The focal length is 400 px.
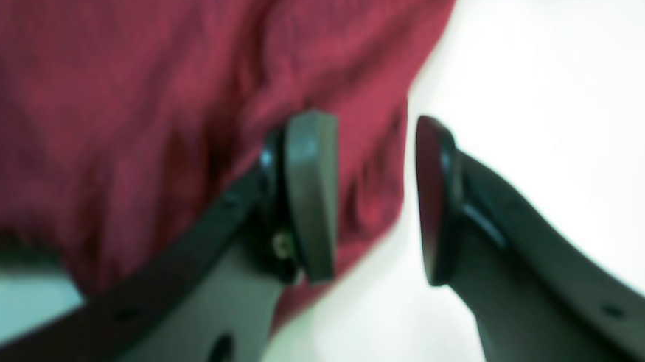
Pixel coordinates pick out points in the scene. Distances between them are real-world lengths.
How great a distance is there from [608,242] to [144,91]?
21.3 cm

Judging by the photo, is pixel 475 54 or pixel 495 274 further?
pixel 475 54

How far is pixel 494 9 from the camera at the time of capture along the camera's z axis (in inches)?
7.54

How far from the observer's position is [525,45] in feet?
0.622

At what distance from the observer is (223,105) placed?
0.162 metres

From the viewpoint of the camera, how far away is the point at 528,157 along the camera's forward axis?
18.2 cm

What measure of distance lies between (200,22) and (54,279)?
0.112 m

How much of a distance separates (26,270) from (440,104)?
181 mm

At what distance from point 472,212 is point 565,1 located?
7.06 inches

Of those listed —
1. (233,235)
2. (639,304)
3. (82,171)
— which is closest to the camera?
(639,304)

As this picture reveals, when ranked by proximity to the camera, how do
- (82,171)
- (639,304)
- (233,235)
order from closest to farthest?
(639,304)
(233,235)
(82,171)

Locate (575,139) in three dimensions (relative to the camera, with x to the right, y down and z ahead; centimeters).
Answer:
(12.4, -2.0, 18.4)

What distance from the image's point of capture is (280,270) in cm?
10.1

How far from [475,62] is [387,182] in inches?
3.20

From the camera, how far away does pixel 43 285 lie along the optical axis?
0.166 m

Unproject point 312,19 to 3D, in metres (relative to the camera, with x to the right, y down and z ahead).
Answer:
(-0.004, -0.067, 0.168)

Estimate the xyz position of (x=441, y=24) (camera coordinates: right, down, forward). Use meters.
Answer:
(0.057, -0.075, 0.186)

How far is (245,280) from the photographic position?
8.3 centimetres

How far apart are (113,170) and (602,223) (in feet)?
0.692

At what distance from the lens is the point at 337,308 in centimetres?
17.2

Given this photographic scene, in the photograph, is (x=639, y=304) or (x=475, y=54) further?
(x=475, y=54)

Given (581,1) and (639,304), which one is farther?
(581,1)

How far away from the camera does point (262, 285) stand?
0.299ft
